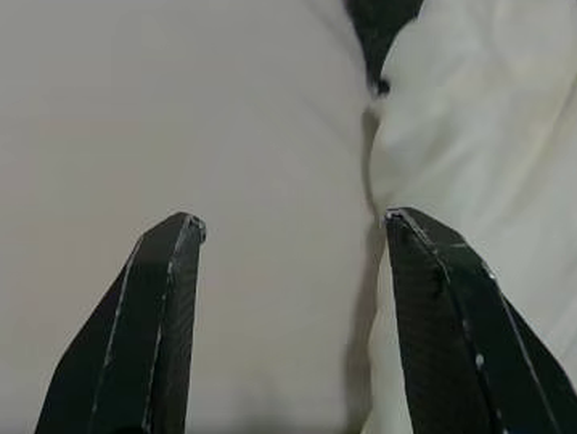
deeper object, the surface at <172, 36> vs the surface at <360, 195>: The surface at <172, 36>
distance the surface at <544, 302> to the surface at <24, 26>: 12.7 inches
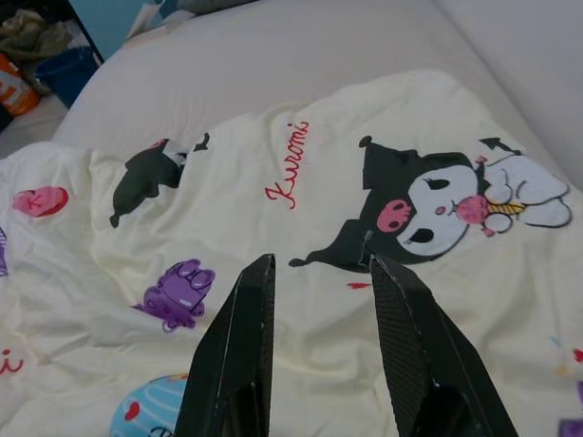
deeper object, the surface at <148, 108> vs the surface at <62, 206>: The surface at <148, 108>
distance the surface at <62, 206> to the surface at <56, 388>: 10.9 inches
